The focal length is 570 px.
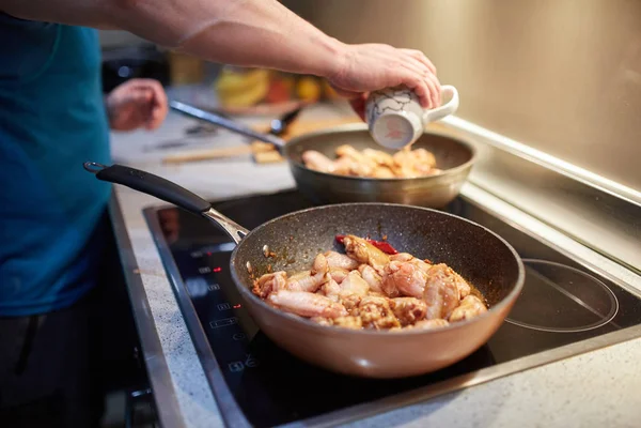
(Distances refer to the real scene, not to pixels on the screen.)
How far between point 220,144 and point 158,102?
28 centimetres

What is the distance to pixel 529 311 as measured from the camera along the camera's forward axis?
800mm

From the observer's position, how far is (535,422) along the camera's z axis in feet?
1.98

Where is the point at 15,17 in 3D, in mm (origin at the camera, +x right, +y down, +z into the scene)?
(-487, -313, 902)

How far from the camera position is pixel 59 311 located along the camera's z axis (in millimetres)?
1179

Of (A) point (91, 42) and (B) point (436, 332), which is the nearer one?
(B) point (436, 332)

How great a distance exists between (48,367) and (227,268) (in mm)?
572

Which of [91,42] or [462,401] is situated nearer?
[462,401]

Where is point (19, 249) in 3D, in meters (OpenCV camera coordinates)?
(-0.59, 0.07, 1.10)

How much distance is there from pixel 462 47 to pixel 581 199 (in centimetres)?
44

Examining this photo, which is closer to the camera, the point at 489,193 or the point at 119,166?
the point at 119,166

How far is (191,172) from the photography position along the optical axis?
4.71 ft

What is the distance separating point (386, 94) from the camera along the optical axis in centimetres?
94

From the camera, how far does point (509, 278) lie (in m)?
0.74

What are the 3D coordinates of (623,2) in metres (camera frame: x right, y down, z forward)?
(0.47, -0.33, 0.88)

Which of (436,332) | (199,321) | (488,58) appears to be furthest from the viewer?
(488,58)

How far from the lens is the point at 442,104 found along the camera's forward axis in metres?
1.02

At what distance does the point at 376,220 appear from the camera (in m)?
0.94

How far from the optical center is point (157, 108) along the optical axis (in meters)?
1.42

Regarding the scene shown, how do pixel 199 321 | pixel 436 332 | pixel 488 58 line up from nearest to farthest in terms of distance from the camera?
pixel 436 332
pixel 199 321
pixel 488 58

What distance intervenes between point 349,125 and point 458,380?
81cm

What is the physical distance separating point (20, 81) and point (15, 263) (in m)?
0.35

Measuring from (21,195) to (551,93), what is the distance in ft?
3.34
